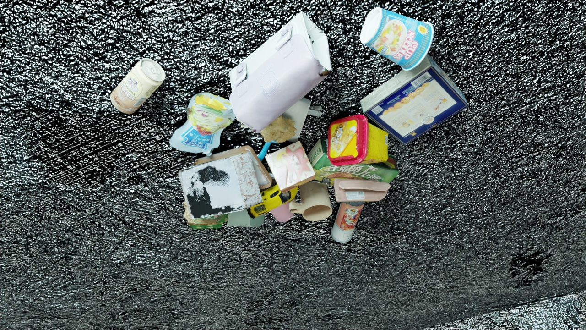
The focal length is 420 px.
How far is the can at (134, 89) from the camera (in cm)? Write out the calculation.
Edge pixels: (159, 64), (116, 108)
True size parallel to the image plane ≈ 12.4 cm
Apparent size = sqrt((159 - 116)^2 + (108 - 64)^2) = 62 px
Depth = focal length * true size / apparent size = 420 * 12.4 / 62 = 84.0 cm
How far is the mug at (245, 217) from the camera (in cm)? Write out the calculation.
Edge pixels: (227, 217), (264, 218)
True size parallel to the image plane ≈ 10.8 cm
Apparent size = sqrt((264 - 227)^2 + (218 - 217)^2) = 37 px
Depth = focal length * true size / apparent size = 420 * 10.8 / 37 = 122.6 cm
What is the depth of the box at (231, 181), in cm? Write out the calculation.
Edge pixels: (183, 194), (267, 171)
True size parallel to the image plane ≈ 21.7 cm
Apparent size = sqrt((267 - 183)^2 + (194 - 171)^2) = 87 px
Depth = focal length * true size / apparent size = 420 * 21.7 / 87 = 104.8 cm
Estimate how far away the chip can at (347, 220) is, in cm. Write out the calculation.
Edge pixels: (353, 201), (338, 242)
True size parallel to the image plane ≈ 13.6 cm
Apparent size = sqrt((353 - 338)^2 + (242 - 201)^2) = 44 px
Depth = focal length * true size / apparent size = 420 * 13.6 / 44 = 129.8 cm
